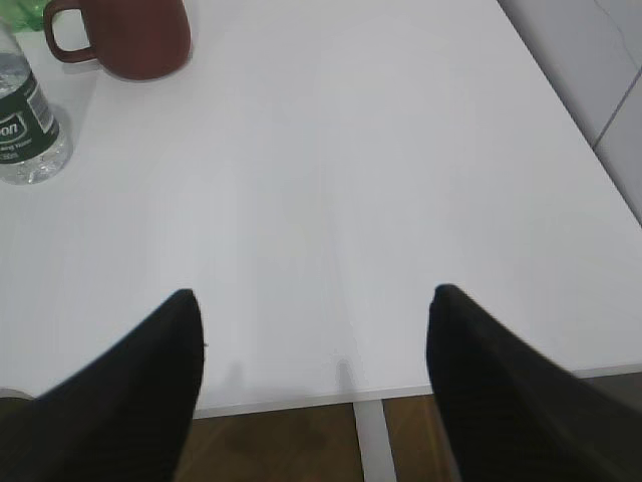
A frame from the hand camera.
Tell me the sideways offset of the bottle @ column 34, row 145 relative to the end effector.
The off-center distance of the bottle @ column 34, row 145 from the gripper centerline is 19.0 centimeters left.
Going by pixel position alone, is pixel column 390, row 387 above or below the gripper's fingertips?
Pixel column 390, row 387 appears below the gripper's fingertips in the camera image.
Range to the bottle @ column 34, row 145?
The image puts the bottle @ column 34, row 145 at a depth of 34.1 centimeters.
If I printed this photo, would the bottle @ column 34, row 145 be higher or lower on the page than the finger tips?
In the photo, the bottle @ column 34, row 145 appears higher than the finger tips.
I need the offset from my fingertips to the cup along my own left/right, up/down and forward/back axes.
My fingers reach the cup once I move 13.6 centimeters left, 4.4 centimeters up and 32.3 centimeters forward.
